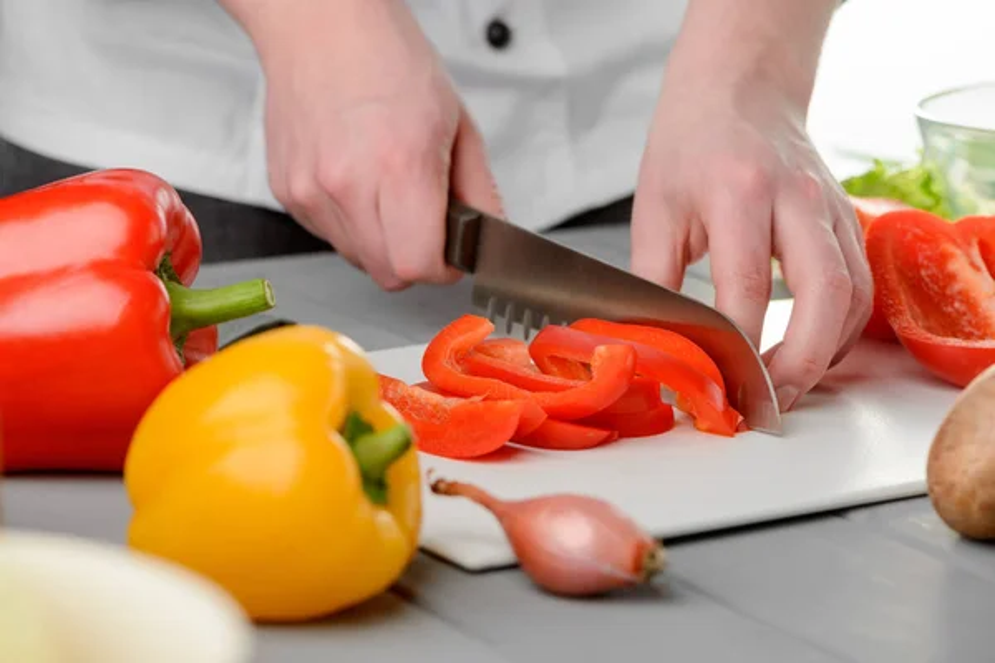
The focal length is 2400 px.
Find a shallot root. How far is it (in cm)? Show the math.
Position in the image: (569, 541)
Endpoints: (430, 486), (659, 572)
Size in pixels = sqrt((659 - 430)^2 + (572 - 486)^2) = 245 px
True size: about 7.7 cm
Depth = focal length * true size / size in pixels = 2400 * 7.7 / 245 = 75.4 cm
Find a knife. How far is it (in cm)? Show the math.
Position in the image: (596, 292)
Endpoints: (446, 232), (771, 385)
Size in pixels = sqrt((771 - 446)^2 + (385 - 232)^2) = 359 px
True size: about 14.9 cm
Depth = focal length * true size / size in pixels = 2400 * 14.9 / 359 = 99.6 cm
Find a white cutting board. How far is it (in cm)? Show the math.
Position in the image: (713, 469)
Endpoints: (425, 504), (937, 425)
Size in pixels = sqrt((937 - 425)^2 + (504 - 425)^2) = 518 px
True size: about 19.2 cm
Depth = focal length * true size / size in pixels = 2400 * 19.2 / 518 = 89.0 cm
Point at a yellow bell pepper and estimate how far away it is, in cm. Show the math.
Position in the image: (277, 474)
Endpoints: (151, 405), (413, 554)
Size in pixels = sqrt((413 - 151)^2 + (554 - 405)^2) = 301 px
True size: about 9.3 cm
Depth = focal length * true size / size in pixels = 2400 * 9.3 / 301 = 74.2 cm
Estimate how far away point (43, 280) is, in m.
0.869
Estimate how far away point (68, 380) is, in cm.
86.1
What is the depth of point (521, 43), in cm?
125.2
